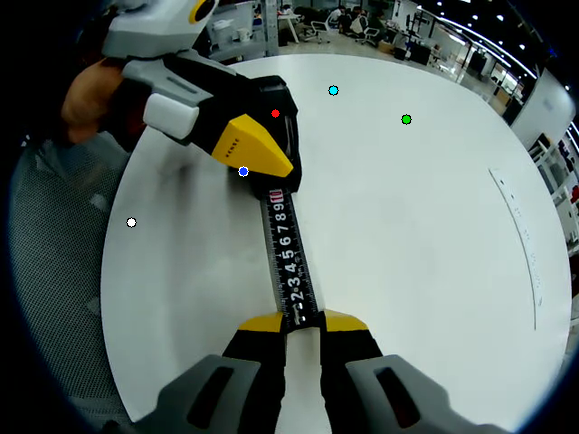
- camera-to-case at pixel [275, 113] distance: 4 inches
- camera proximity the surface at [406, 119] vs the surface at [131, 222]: the surface at [131, 222]
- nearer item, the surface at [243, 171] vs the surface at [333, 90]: the surface at [243, 171]
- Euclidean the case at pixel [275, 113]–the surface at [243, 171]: 3 inches
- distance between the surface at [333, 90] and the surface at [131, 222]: 13 inches
